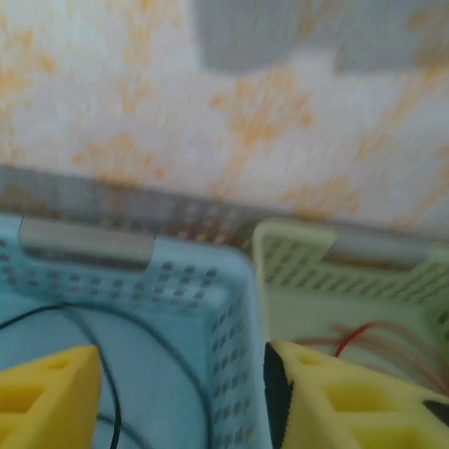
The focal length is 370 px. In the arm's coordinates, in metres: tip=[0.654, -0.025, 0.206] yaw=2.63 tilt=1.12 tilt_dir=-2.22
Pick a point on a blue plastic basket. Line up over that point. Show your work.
Blue plastic basket: at (89, 245)
Where the gripper would land: (111, 444)
Offset right in the image ≈ -0.032 m
Offset up in the image ≈ 0.097 m
Image right, in the arm's axes = (cos(yaw), sin(yaw)) = (cos(2.63), sin(2.63)) = (-0.872, 0.490)
Image up, in the arm's axes = (-sin(yaw), cos(yaw)) = (-0.490, -0.872)
Move = offset right × image right + offset up × image up = -0.032 × (-0.872, 0.490) + 0.097 × (-0.490, -0.872) = (-0.020, -0.100) m
Goal = tip + move = (0.654, -0.025) + (-0.020, -0.100) = (0.634, -0.125) m
Distance to move = √((-0.020)² + (-0.100)²) = 0.102 m
Lined up before the move (within 0.02 m)? 0.102 ≥ 0.02, so no
